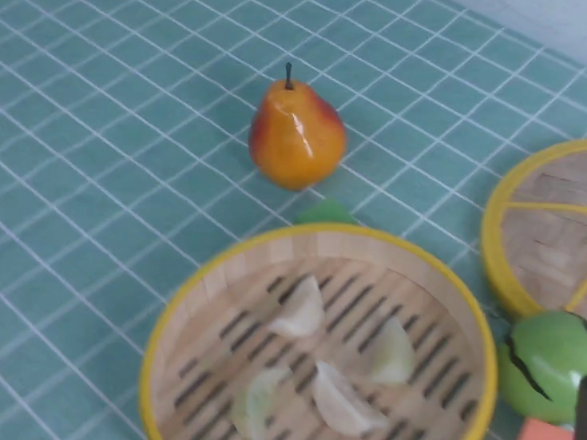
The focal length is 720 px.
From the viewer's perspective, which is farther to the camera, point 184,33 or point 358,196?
point 184,33

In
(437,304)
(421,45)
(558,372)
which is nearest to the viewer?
(558,372)

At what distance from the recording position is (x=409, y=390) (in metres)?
0.48

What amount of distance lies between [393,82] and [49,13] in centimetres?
38.2

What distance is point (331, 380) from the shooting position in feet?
1.59

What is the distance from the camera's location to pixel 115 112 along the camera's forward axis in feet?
2.32

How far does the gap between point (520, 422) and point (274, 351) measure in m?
0.18

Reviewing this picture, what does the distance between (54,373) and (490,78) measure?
490 mm

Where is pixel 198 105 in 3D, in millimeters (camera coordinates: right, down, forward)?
(-91, -110, 712)

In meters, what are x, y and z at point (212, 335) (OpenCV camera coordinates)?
(-0.056, 0.081, 0.507)

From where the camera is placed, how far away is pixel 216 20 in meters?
0.80

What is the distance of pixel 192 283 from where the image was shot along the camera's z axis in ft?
1.67

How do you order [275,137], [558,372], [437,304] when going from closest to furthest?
1. [558,372]
2. [437,304]
3. [275,137]

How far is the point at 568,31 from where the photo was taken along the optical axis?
2.430 ft

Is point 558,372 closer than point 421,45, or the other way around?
point 558,372

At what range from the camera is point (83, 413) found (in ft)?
1.66

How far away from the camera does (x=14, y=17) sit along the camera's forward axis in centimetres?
81.2

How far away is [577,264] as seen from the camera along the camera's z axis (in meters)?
0.55

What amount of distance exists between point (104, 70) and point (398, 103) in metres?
0.30

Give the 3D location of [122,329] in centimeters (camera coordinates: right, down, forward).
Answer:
(-12.7, 8.2, 54.9)

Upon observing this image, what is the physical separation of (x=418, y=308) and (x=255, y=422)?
14.4 centimetres

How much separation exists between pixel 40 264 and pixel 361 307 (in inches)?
10.25

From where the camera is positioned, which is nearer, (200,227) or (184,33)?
(200,227)
